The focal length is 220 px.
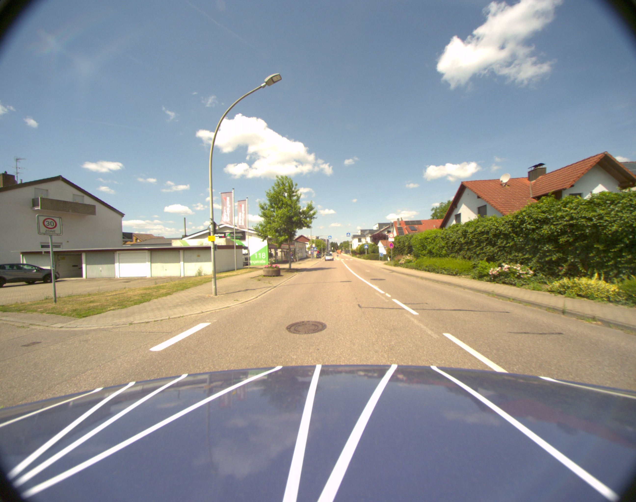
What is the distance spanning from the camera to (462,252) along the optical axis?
1367cm

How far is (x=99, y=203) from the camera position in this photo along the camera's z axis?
27146 millimetres

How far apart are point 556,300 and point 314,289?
832 cm

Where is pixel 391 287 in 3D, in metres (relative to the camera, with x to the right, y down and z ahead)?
(3.28, 1.56, 10.15)

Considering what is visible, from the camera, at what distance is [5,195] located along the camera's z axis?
67.6 ft

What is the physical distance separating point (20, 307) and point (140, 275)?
10379 millimetres

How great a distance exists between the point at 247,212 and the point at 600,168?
2700 cm

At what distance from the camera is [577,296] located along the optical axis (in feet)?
21.2

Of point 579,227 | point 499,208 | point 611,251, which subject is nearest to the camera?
point 611,251

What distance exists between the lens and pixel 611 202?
6029 millimetres

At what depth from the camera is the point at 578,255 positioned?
689 cm

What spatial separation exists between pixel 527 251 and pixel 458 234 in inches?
195

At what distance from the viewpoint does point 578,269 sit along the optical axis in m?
7.03

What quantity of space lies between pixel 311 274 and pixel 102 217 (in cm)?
2843

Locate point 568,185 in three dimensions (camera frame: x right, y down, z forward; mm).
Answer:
(16330, -4475, 14633)

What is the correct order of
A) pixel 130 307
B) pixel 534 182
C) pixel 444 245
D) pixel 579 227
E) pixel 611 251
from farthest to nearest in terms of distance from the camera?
pixel 534 182 → pixel 444 245 → pixel 130 307 → pixel 579 227 → pixel 611 251

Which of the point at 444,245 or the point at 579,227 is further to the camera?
the point at 444,245

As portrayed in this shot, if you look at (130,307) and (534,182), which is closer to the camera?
(130,307)

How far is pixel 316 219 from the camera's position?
20.4m

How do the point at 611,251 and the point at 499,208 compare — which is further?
the point at 499,208

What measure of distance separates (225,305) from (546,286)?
11402mm

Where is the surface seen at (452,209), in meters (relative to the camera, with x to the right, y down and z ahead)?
(14.44, -4.75, 24.20)

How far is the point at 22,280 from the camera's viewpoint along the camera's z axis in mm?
15167
